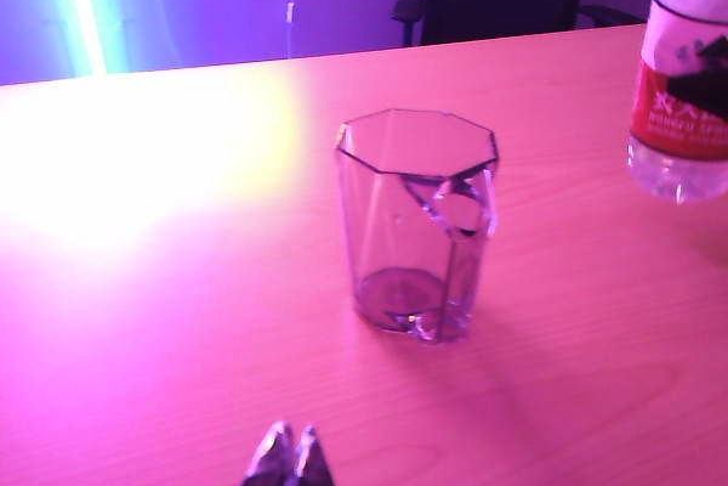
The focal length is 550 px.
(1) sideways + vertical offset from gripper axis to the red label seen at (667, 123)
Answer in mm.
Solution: 203 mm to the right, then 31 mm down
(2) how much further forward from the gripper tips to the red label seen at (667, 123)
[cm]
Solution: 26.9 cm
